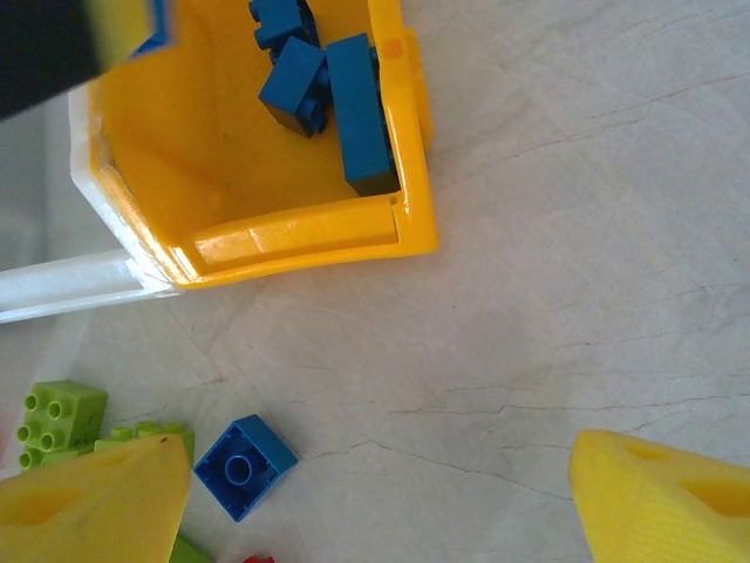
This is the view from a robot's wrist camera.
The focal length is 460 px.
Which way should the wrist shift in the image, left or right, to go from hovering above the lime green brick at (53, 413) to hovering above the blue brick at (244, 466)? Answer: right
In image coordinates where x increases rightward, what sign, negative or positive, does the horizontal displacement from the lime green brick at (53, 413) to the blue brick at (244, 466) have? Answer: positive
